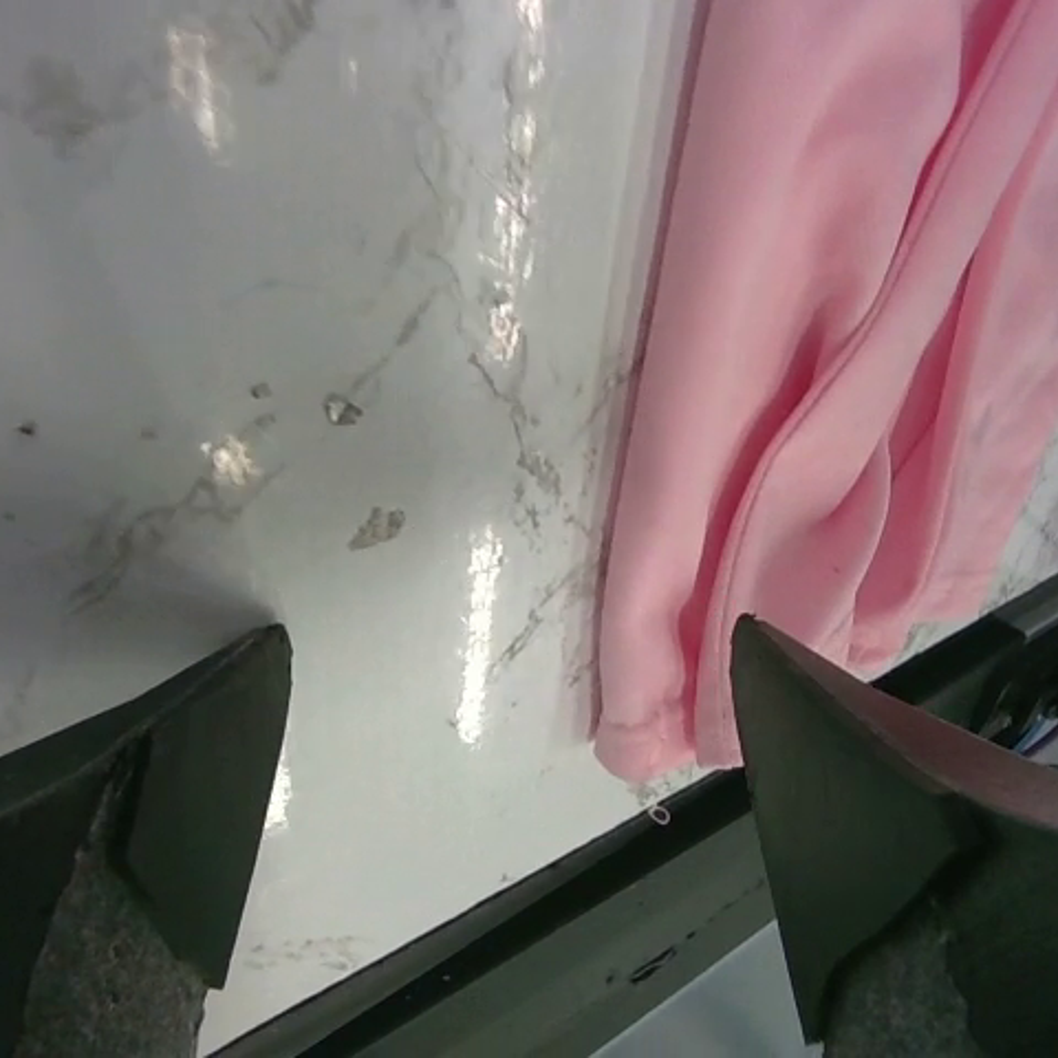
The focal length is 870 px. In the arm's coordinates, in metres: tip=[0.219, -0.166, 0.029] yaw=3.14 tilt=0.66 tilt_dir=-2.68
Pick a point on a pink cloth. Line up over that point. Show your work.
Pink cloth: at (931, 192)
Going straight down, the gripper lands at: (435, 572)
Gap right in the image ≈ 0.115 m
Gap up in the image ≈ 0.056 m
Image right, in the arm's axes = (cos(yaw), sin(yaw)) = (cos(3.14), sin(3.14)) = (-1.000, 0.002)
Image up, in the arm's axes = (-sin(yaw), cos(yaw)) = (-0.002, -1.000)
Move = gap right × image right + gap up × image up = 0.115 × (-1.000, 0.002) + 0.056 × (-0.002, -1.000) = (-0.115, -0.056) m
Target = tip + move = (0.219, -0.166) + (-0.115, -0.056) = (0.104, -0.222) m
Distance to move = √((-0.115)² + (-0.056)²) = 0.128 m
Already lined up (within 0.02 m)? 0.128 ≥ 0.02, so no
